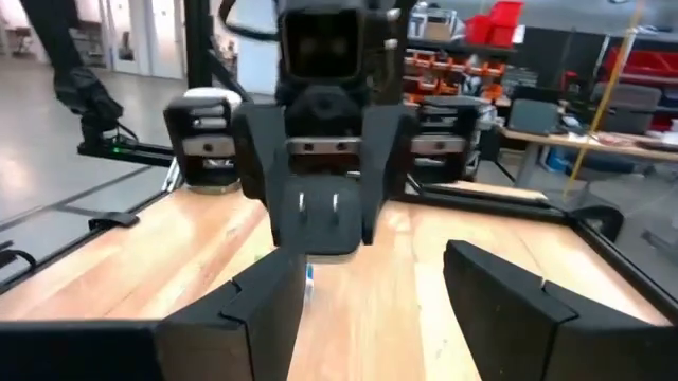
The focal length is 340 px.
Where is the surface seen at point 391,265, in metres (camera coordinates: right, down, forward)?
(0.068, 0.096, 0.456)

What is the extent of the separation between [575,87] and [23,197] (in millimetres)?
5280

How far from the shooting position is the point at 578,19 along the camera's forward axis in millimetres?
4203

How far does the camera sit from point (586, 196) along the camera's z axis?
3.131 metres

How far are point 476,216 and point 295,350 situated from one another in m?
0.445

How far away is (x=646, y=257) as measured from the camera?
235.5 cm

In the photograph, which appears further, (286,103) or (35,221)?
(35,221)

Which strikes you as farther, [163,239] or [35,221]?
[35,221]

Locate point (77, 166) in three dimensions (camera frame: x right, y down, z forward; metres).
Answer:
(-2.159, -0.214, 2.785)

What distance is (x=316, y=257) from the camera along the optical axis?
0.424 feet

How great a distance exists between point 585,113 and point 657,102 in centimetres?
83.3

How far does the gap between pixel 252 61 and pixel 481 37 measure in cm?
395.6

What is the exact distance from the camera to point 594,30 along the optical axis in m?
4.190

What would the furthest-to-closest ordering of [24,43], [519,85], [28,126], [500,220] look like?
[24,43] > [28,126] > [519,85] > [500,220]

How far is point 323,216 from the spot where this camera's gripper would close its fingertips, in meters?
0.027

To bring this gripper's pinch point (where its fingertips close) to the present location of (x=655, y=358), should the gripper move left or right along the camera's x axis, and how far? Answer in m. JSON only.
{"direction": "right", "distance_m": 0.028}

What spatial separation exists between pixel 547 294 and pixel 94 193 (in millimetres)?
2925

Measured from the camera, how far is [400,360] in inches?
12.28

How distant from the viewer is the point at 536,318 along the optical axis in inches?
2.43

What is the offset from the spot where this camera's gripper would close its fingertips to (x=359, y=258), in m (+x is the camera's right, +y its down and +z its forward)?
(0.015, 0.070, 0.353)

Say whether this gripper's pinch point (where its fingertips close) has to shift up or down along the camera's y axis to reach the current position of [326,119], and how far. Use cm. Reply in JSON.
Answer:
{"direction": "up", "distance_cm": 6.2}

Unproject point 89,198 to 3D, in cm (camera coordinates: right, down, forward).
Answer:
(-171.4, 3.9, 231.6)

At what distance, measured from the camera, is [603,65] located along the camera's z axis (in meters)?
3.898

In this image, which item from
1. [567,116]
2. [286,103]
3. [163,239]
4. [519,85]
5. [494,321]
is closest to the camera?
[494,321]

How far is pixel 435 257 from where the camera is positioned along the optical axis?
48.5 centimetres

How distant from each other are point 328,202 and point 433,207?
550 mm
